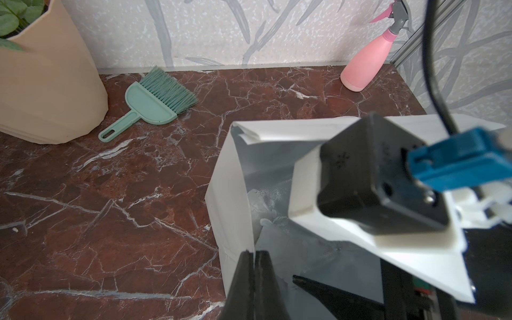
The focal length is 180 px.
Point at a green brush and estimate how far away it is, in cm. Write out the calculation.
Pixel: (157, 98)
Opposite edges: (101, 140), (178, 82)
Apparent size = √((178 − 101)² + (140 − 82)²) = 96 px
True size ≈ 19.3 cm
Distance from the camera = focal length × true size / apparent size = 180 × 19.3 / 96 = 36.2 cm
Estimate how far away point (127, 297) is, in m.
0.26
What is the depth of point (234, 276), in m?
0.08
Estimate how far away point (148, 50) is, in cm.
42.4
